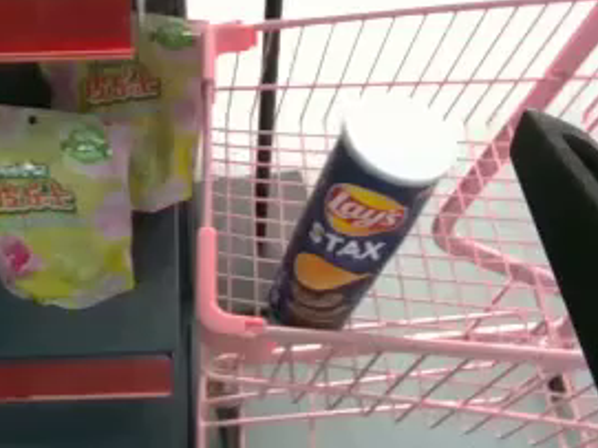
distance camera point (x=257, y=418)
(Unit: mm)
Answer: 1145 millimetres.
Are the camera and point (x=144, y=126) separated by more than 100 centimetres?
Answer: No.
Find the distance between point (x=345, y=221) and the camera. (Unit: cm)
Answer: 46.9 centimetres.
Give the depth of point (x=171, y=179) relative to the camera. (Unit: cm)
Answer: 73.0 centimetres.
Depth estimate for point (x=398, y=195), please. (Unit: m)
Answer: 0.440 metres.
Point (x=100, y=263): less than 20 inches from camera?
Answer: No.
